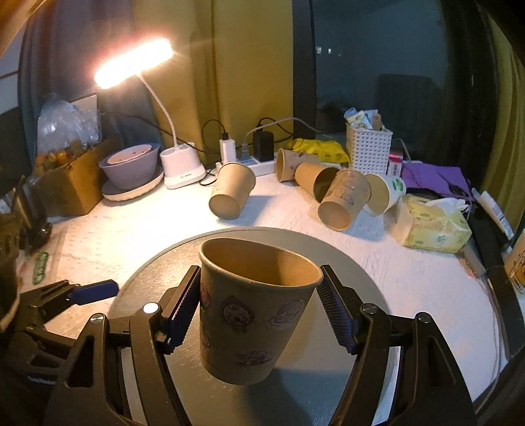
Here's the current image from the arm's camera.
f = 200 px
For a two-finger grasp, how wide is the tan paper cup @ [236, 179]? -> 5.8 centimeters
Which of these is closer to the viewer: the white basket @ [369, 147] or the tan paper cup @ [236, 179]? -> the tan paper cup
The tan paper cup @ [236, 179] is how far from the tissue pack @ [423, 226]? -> 29.6 centimeters
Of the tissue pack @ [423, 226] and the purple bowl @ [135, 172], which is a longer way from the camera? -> the purple bowl
